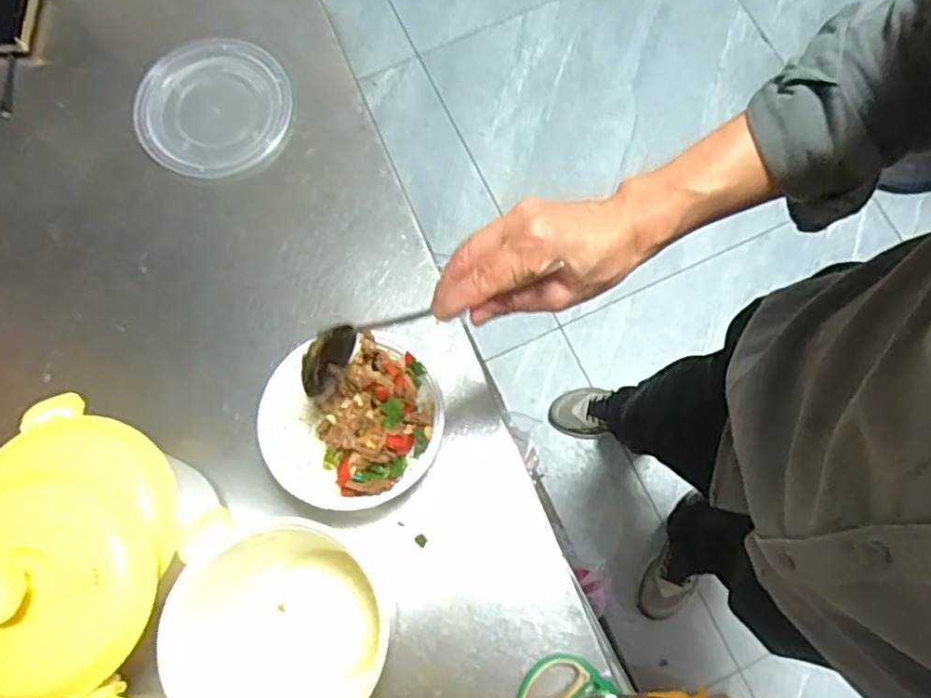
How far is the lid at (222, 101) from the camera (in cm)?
73.2
